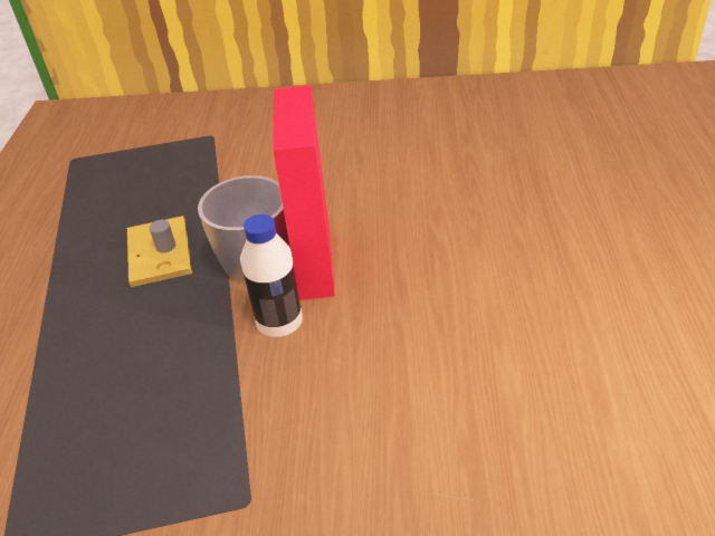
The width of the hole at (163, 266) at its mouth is 1.7 cm.
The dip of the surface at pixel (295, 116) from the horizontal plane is 0 degrees.
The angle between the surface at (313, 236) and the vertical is 0 degrees.
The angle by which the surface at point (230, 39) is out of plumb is 0 degrees.
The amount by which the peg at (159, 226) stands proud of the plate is 3.2 cm.
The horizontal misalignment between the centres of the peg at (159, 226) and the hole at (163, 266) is 3.7 cm.
